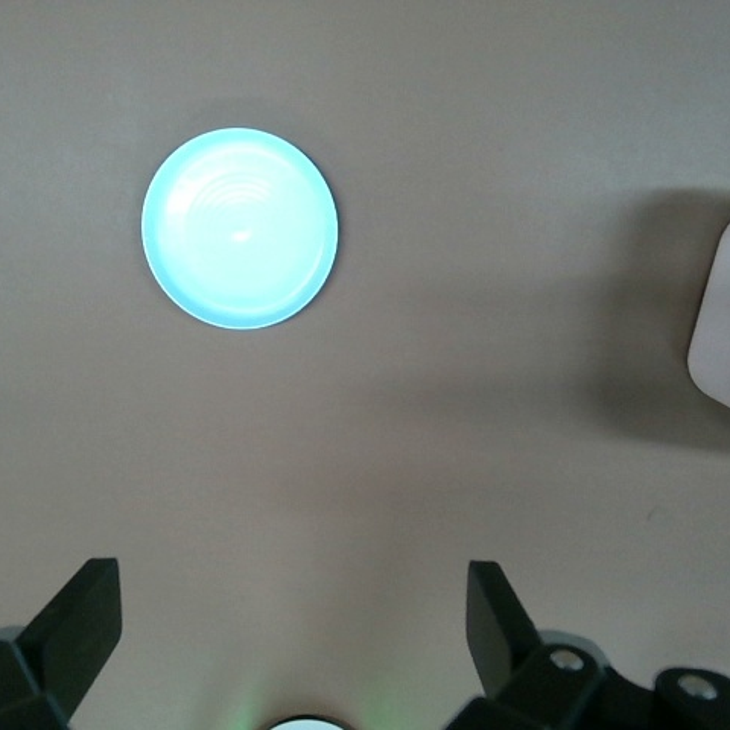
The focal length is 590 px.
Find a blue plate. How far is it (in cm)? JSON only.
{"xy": [239, 209], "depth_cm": 56.7}
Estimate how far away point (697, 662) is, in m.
0.68
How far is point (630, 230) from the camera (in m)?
0.57
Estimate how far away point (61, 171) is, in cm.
56.7
